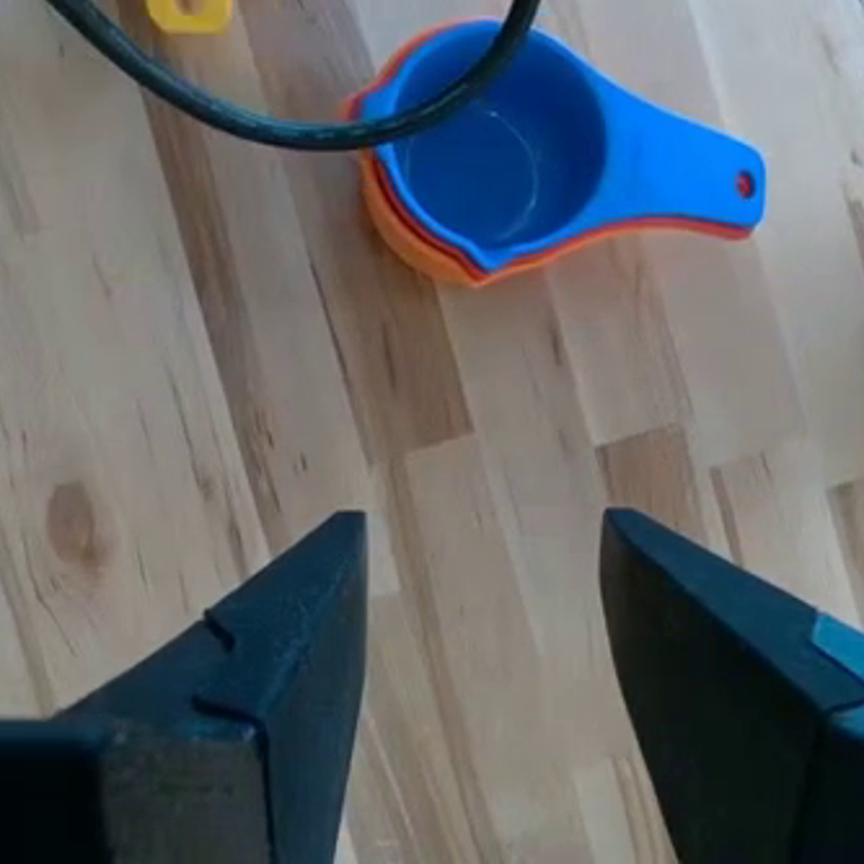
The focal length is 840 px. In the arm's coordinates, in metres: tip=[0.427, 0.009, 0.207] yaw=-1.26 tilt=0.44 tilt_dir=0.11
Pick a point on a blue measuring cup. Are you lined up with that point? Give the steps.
Blue measuring cup: at (562, 164)
Where the gripper would land: (391, 488)
Gap right in the image ≈ 0.057 m
Gap up in the image ≈ 0.114 m
Image right, in the arm's axes = (cos(yaw), sin(yaw)) = (cos(-1.26), sin(-1.26)) = (0.306, -0.952)
Image up, in the arm's axes = (-sin(yaw), cos(yaw)) = (0.952, 0.306)
Move = gap right × image right + gap up × image up = 0.057 × (0.306, -0.952) + 0.114 × (0.952, 0.306) = (0.126, -0.019) m
New position = tip + move = (0.427, 0.009) + (0.126, -0.019) = (0.553, -0.010) m
Distance to move = √(0.126² + (-0.019)²) = 0.127 m
Lined up (within 0.02 m)? 0.127 ≥ 0.02, so no
